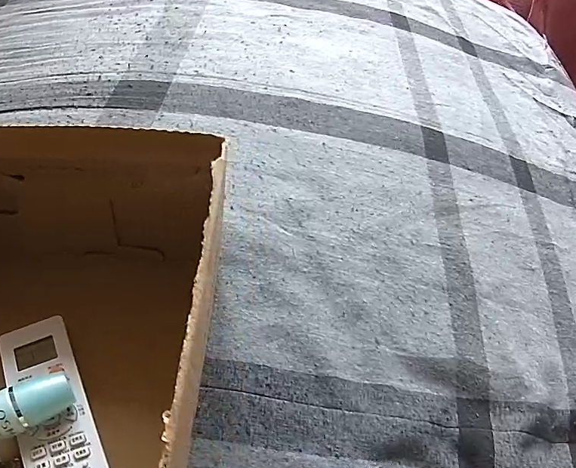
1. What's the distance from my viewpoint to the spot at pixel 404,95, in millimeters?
530 millimeters
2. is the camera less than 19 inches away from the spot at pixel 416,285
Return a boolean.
True
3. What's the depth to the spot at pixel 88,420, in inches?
9 inches
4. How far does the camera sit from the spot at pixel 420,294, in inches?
14 inches
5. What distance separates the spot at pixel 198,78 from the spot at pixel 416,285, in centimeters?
31 centimeters
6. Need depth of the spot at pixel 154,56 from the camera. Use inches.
20 inches
